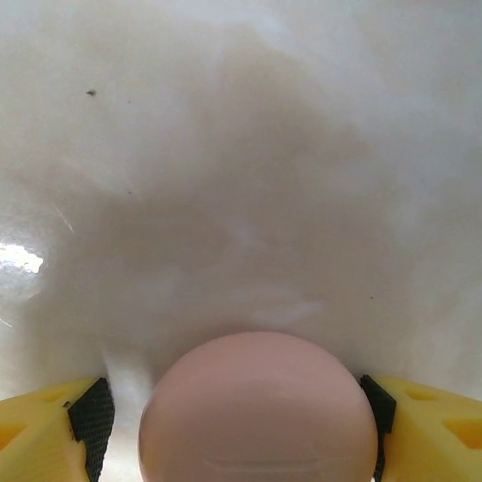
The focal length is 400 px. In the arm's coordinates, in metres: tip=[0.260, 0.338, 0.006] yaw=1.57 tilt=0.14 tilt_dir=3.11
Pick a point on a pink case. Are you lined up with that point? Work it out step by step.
Pink case: pixel (257, 412)
Where the gripper would land: (234, 394)
Offset right in the picture ≈ 0.004 m
Offset up in the picture ≈ 0.011 m (measured parallel to the ground, though from here the point appears below the landing spot)
Picture right, in the arm's axes = (cos(yaw), sin(yaw)) = (cos(1.57), sin(1.57)) = (0.001, 1.000)
Picture up, in the arm's axes = (-sin(yaw), cos(yaw)) = (-1.000, 0.001)
Move = offset right × picture right + offset up × picture up = 0.004 × (0.001, 1.000) + 0.011 × (-1.000, 0.001) = (-0.011, 0.004) m
New position = tip + move = (0.260, 0.338) + (-0.011, 0.004) = (0.249, 0.342) m
Distance to move = √((-0.011)² + 0.004²) = 0.012 m
Lined up (within 0.02 m)? 0.012 < 0.02, so yes
